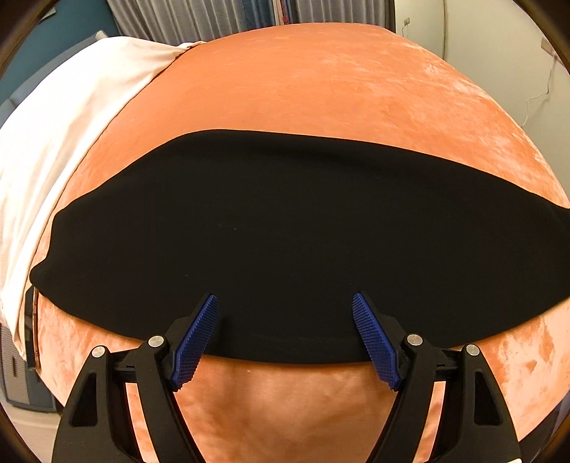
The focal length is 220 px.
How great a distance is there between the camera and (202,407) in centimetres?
11.3

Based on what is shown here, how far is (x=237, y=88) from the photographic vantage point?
33.6cm

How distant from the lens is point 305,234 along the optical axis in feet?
0.508

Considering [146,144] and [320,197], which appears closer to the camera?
[320,197]

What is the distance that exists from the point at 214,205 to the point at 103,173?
0.308 meters

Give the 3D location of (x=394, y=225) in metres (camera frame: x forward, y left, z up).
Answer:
(0.149, -0.078, 0.012)

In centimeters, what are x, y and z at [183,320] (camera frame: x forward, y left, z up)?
(9.1, 4.8, -3.6)

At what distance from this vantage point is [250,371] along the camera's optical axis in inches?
4.91

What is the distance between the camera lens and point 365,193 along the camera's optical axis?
164 mm

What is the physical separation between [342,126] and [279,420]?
11.35 inches

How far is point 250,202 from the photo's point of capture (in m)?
0.170

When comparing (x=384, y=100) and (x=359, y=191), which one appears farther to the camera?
(x=384, y=100)

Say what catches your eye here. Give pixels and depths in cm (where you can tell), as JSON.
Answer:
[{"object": "white sheet", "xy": [64, 142]}, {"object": "orange bed cover", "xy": [321, 89], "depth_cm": 29.1}]

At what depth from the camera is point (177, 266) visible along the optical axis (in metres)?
0.156

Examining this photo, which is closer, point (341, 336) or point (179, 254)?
point (341, 336)

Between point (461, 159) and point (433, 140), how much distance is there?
4.3cm

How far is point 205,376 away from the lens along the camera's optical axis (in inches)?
4.90

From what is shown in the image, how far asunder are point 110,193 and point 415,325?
33.2 cm
